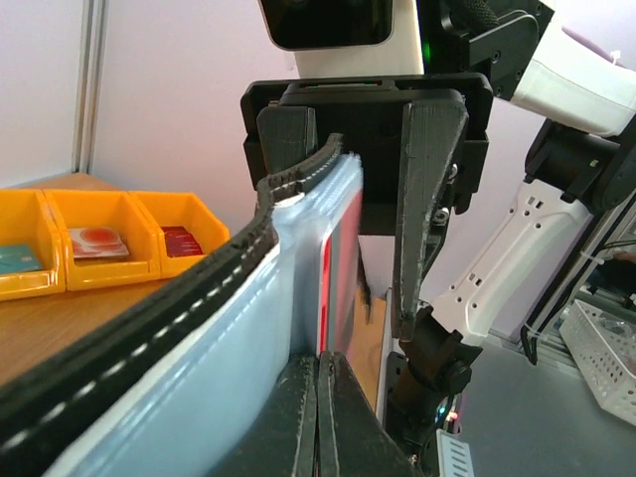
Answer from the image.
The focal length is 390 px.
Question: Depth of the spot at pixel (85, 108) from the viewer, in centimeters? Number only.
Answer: 79.6

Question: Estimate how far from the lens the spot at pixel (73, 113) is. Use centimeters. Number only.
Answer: 78.9

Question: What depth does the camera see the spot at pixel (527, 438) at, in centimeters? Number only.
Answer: 55.1

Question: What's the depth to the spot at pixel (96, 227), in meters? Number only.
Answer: 0.636

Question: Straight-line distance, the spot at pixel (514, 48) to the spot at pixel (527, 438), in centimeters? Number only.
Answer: 54.9

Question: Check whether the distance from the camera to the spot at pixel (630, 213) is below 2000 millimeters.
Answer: Yep.

